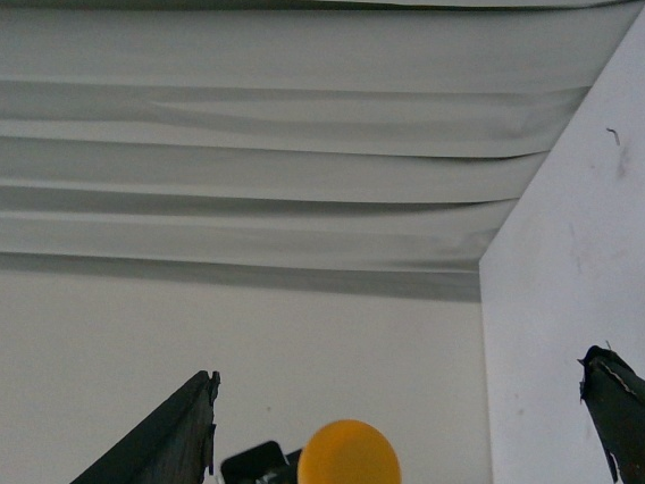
Q: Would the tool's pointing direction hit within 1 inch of the yellow button at (349, 470)? True or false?
A: false
Q: How far in the gripper's pointing direction does the yellow button at (349, 470) lie beyond the fingertips (inches)?
A: Around 1.0 inches forward.
